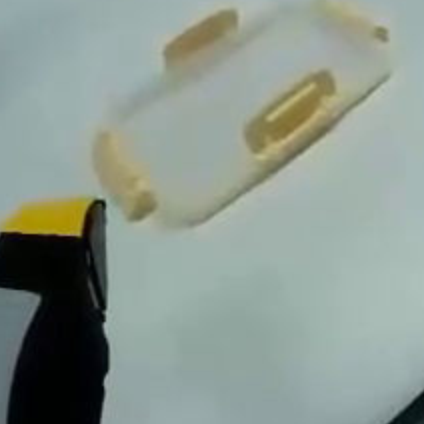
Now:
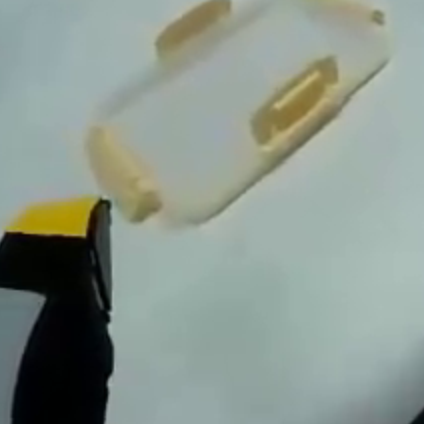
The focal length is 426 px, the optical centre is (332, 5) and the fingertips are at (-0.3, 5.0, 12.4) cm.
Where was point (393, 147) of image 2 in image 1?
[387, 159]
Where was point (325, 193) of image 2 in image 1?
[315, 202]
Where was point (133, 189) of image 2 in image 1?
[131, 188]
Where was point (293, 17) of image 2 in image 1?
[302, 30]
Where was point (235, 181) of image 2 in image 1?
[230, 186]
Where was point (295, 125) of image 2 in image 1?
[289, 135]
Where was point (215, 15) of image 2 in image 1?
[221, 27]
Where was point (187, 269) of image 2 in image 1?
[177, 267]
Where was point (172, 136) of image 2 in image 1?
[173, 142]
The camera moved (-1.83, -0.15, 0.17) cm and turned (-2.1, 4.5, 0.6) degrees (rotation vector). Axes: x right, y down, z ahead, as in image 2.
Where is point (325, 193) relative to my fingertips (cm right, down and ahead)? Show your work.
In image 1: (315, 202)
Lens distortion: large, but it mostly cancels out here
With the camera's turn undone = (315, 202) rotated by (2.1, -4.5, -0.6) degrees = (284, 185)
Disparity in x = 284 − 325 = -41 px
Pixels from centre = 284 − 332 = -48 px
Depth = (focal length × move right − pixels from centre × move ahead) ÷ disparity = (426 × (-1.83) − (-48) × 0.17) ÷ (-41) = (-779.58 − (-8.16)) ÷ (-41) = -771.42 ÷ (-41) = 18.8 cm
Right of the camera ≈ -0.3 cm
Down from the camera ≈ 8.9 cm
From the fingertips = (right, down, depth) − fingertips = (-0.3, 8.9, 18.8) − (-0.3, 5.0, 12.4) = (0.0, 3.9, 6.4) cm
Between the fingers? no
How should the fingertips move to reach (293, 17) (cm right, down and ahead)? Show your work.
In image 1: (302, 30)
Lens distortion: small
With the camera's turn undone = (302, 30) rotated by (2.1, -4.5, -0.6) degrees = (268, 15)
Disparity in x = 268 − 293 = -25 px
Pixels from centre = 268 − 332 = -64 px
Depth = (focal length × move right − pixels from centre × move ahead) ÷ disparity = (426 × (-1.83) − (-64) × 0.17) ÷ (-25) = (-779.58 − (-10.88)) ÷ (-25) = -768.7 ÷ (-25) = 30.7 cm
Right of the camera = (x − centre x) × depth ÷ focal length = (293 − 332) × 30.7 ÷ 426 = -2.8 cm
Down from the camera = (y − centre y) × depth ÷ focal length = (17 − 5) × 30.7 ÷ 426 = 0.9 cm
From the fingertips = (right, down, depth) − fingertips = (-2.8, 0.9, 30.7) − (-0.3, 5.0, 12.4) = (-2.5, -4.1, 18.3) cm
Between the fingers? no
